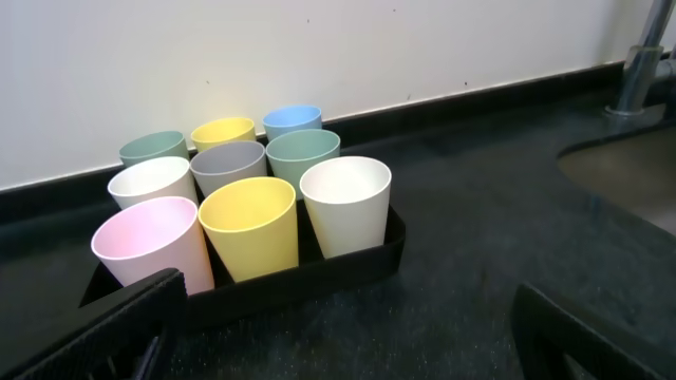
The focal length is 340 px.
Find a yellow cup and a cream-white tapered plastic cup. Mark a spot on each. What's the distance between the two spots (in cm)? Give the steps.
Yellow cup: pixel (247, 210), depth ~ 29.4 cm
Cream-white tapered plastic cup: pixel (345, 183), depth ~ 30.6 cm
Gap across the image ~ 8.8 cm
Depth gap = 30.6 - 29.4 = 1.2 cm
Total distance = sqrt(gap across the image**2 + depth gap**2) = sqrt(8.8**2 + 1.2**2) = 8.9 cm
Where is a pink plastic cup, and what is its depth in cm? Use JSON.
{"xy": [144, 232], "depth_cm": 28.1}
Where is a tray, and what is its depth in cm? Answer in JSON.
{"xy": [322, 276], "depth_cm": 27.3}
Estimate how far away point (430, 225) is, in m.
0.352
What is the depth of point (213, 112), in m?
0.451
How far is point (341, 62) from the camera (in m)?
0.464
